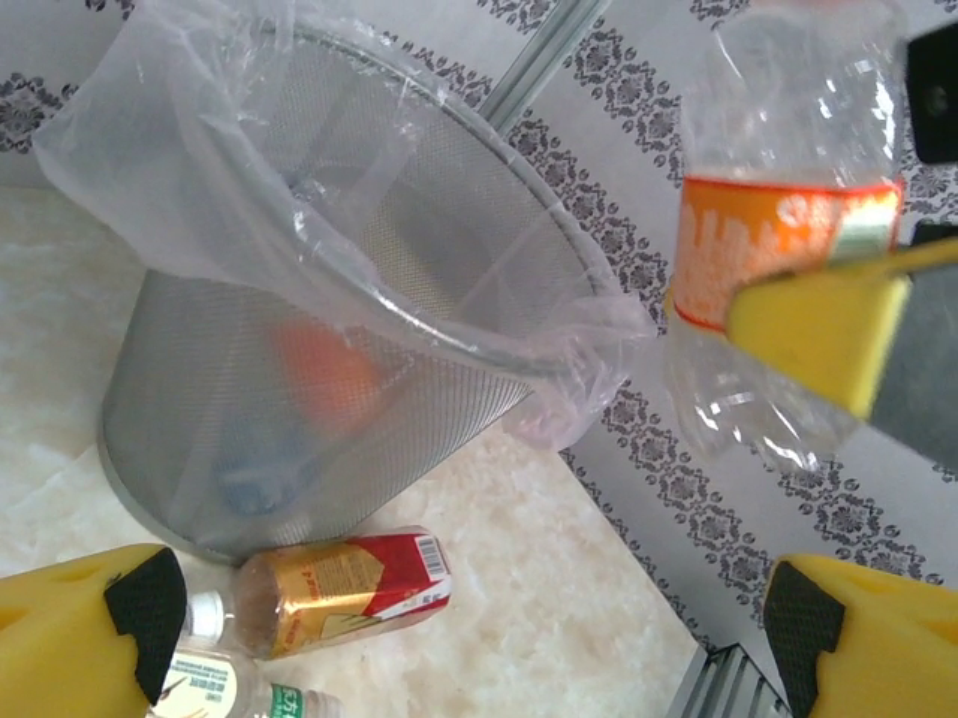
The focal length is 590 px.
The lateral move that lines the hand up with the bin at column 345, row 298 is 50 mm left.
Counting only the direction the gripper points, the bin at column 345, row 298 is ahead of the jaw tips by 148 mm.
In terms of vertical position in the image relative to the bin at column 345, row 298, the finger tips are further down.
